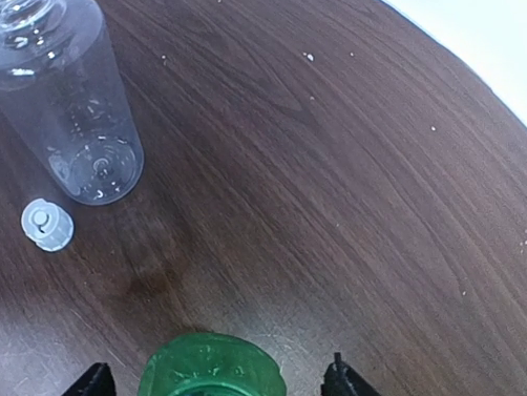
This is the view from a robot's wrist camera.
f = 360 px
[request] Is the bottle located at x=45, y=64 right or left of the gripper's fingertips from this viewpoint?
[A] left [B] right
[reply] A
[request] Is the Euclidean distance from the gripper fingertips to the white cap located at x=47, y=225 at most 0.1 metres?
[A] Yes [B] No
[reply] B
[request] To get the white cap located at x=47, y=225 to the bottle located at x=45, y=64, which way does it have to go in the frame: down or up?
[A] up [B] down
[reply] A
